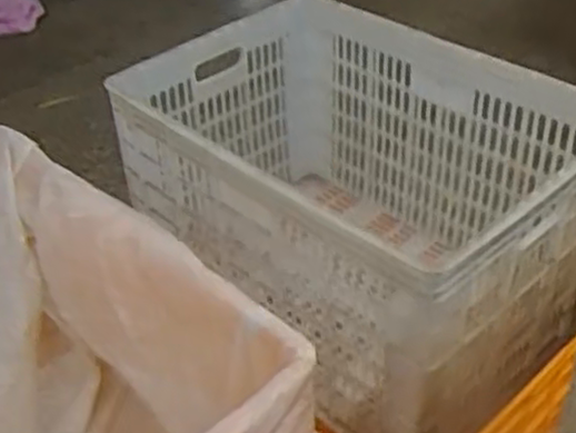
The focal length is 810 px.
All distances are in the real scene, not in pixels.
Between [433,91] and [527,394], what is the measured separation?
0.524 m

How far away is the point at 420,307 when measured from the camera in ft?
3.191

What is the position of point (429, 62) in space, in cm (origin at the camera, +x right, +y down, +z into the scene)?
(24.2, -26.2, 137.2)

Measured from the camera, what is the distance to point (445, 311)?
975mm

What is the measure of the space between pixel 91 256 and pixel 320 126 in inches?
30.66

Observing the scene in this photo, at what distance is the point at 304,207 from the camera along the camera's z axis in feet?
3.336

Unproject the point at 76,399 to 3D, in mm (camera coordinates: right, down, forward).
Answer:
(-300, 258, 1162)

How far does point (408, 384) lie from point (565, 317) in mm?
414

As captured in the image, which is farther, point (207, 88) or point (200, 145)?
point (207, 88)

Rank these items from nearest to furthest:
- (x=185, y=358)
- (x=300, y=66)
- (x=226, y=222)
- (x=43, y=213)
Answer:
(x=185, y=358) < (x=43, y=213) < (x=226, y=222) < (x=300, y=66)

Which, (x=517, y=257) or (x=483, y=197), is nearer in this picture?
(x=517, y=257)

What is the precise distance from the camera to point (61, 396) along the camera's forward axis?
3.824 feet

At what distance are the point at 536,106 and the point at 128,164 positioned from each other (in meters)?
0.673

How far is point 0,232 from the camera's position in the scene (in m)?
1.078

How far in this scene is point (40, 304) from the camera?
1.079m

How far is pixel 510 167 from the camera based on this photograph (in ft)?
4.408

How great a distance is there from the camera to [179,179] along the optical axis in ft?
4.250

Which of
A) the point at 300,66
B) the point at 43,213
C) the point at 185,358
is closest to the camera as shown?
the point at 185,358

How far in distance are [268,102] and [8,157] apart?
60.5cm

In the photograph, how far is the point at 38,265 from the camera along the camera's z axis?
108.5 centimetres

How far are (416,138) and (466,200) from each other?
0.485 ft

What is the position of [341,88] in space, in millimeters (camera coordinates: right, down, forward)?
(106, -252, 1583)

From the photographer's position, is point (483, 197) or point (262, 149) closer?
point (483, 197)
